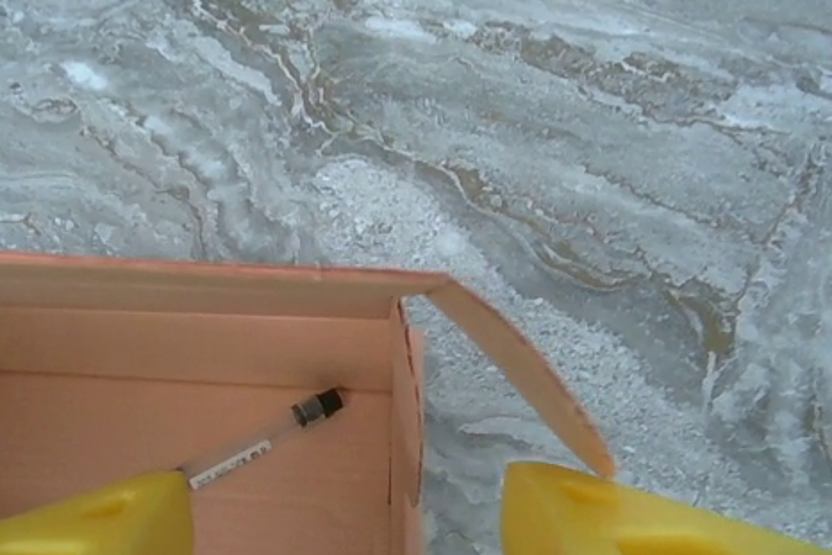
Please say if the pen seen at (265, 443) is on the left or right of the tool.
left

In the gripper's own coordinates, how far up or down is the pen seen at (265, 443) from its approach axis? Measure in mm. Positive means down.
83

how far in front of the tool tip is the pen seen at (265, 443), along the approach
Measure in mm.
104

